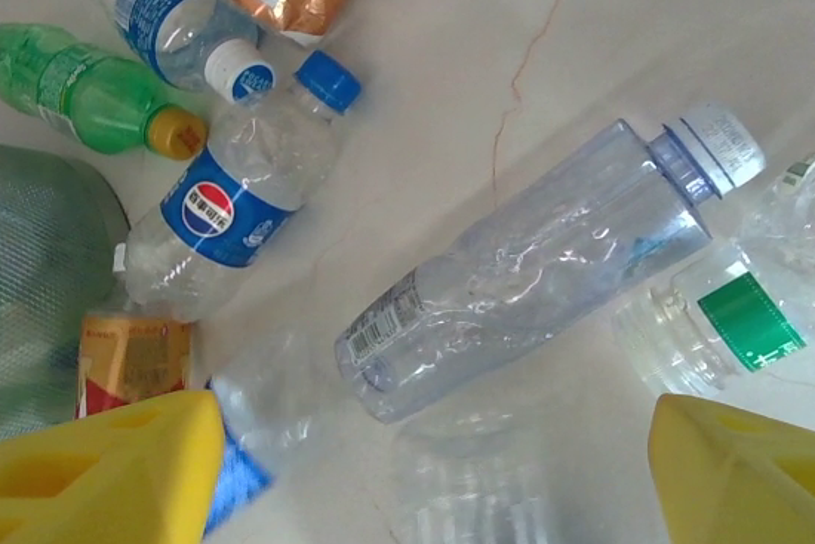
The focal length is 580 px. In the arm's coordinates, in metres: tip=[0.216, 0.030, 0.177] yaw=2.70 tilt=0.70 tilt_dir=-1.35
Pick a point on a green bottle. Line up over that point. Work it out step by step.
Green bottle: at (83, 88)
Going straight down, the gripper lands at: (619, 317)
Error right in the image ≈ -0.291 m
Error up in the image ≈ 0.121 m
Image right, in the arm's axes = (cos(yaw), sin(yaw)) = (cos(2.70), sin(2.70)) = (-0.904, 0.427)
Image up, in the arm's axes = (-sin(yaw), cos(yaw)) = (-0.427, -0.904)
Move = error right · image right + error up · image up = -0.291 · (-0.904, 0.427) + 0.121 · (-0.427, -0.904) = (0.211, -0.234) m
New position = tip + move = (0.216, 0.030) + (0.211, -0.234) = (0.427, -0.204) m
Distance to move = √(0.211² + (-0.234)²) = 0.315 m
Already lined up (within 0.02 m)? 0.315 ≥ 0.02, so no
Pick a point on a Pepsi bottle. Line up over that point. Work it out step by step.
Pepsi bottle: at (231, 214)
Going straight down, the gripper lands at: (619, 317)
Error right in the image ≈ -0.170 m
Error up in the image ≈ 0.044 m
Image right, in the arm's axes = (cos(yaw), sin(yaw)) = (cos(2.70), sin(2.70)) = (-0.904, 0.427)
Image up, in the arm's axes = (-sin(yaw), cos(yaw)) = (-0.427, -0.904)
Move = error right · image right + error up · image up = -0.170 · (-0.904, 0.427) + 0.044 · (-0.427, -0.904) = (0.135, -0.112) m
New position = tip + move = (0.216, 0.030) + (0.135, -0.112) = (0.351, -0.082) m
Distance to move = √(0.135² + (-0.112)²) = 0.175 m
Already lined up (within 0.02 m)? 0.175 ≥ 0.02, so no
